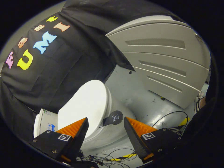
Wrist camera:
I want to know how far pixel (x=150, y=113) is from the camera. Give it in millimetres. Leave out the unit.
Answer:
445
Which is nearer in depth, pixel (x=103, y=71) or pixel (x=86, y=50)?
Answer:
pixel (x=86, y=50)
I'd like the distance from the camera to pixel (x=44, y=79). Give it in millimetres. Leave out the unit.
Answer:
775
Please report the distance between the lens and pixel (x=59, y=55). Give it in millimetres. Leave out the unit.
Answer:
797
